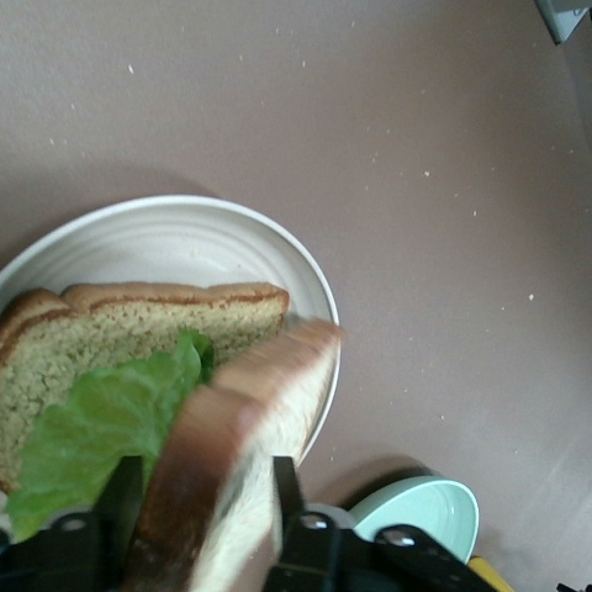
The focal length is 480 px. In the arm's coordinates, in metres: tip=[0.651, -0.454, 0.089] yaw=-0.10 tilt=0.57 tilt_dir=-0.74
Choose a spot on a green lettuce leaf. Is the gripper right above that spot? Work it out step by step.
Green lettuce leaf: pixel (104, 426)
Where the gripper would land: (207, 482)
Offset right in the picture ≈ -0.026 m
Offset up in the picture ≈ 0.012 m
Picture right, in the arm's axes = (cos(yaw), sin(yaw)) = (cos(-0.10), sin(-0.10)) = (0.995, -0.100)
Picture up, in the arm's axes = (-sin(yaw), cos(yaw)) = (0.100, 0.995)
Move = offset right · picture right + offset up · picture up = -0.026 · (0.995, -0.100) + 0.012 · (0.100, 0.995) = (-0.025, 0.015) m
Target = tip + move = (0.651, -0.454) + (-0.025, 0.015) = (0.626, -0.439) m
Distance to move = √((-0.025)² + 0.015²) = 0.029 m
Lined up (within 0.02 m)? 0.029 ≥ 0.02, so no
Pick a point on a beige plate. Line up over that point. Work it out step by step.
Beige plate: pixel (148, 241)
Where the gripper would land: (207, 482)
Offset right in the picture ≈ 0.012 m, ignoring height (the point only appears left of the landing spot because of the viewpoint)
Offset up in the picture ≈ 0.062 m
Picture right, in the arm's axes = (cos(yaw), sin(yaw)) = (cos(-0.10), sin(-0.10)) = (0.995, -0.100)
Picture up, in the arm's axes = (-sin(yaw), cos(yaw)) = (0.100, 0.995)
Move = offset right · picture right + offset up · picture up = 0.012 · (0.995, -0.100) + 0.062 · (0.100, 0.995) = (0.018, 0.060) m
Target = tip + move = (0.651, -0.454) + (0.018, 0.060) = (0.669, -0.394) m
Distance to move = √(0.018² + 0.060²) = 0.063 m
Already lined up (within 0.02 m)? 0.063 ≥ 0.02, so no
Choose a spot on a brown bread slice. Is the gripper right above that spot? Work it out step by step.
Brown bread slice: pixel (86, 347)
Where the gripper would land: (207, 482)
Offset right in the picture ≈ -0.024 m
Offset up in the picture ≈ 0.028 m
Picture right, in the arm's axes = (cos(yaw), sin(yaw)) = (cos(-0.10), sin(-0.10)) = (0.995, -0.100)
Picture up, in the arm's axes = (-sin(yaw), cos(yaw)) = (0.100, 0.995)
Move = offset right · picture right + offset up · picture up = -0.024 · (0.995, -0.100) + 0.028 · (0.100, 0.995) = (-0.021, 0.030) m
Target = tip + move = (0.651, -0.454) + (-0.021, 0.030) = (0.630, -0.424) m
Distance to move = √((-0.021)² + 0.030²) = 0.037 m
Lined up (within 0.02 m)? 0.037 ≥ 0.02, so no
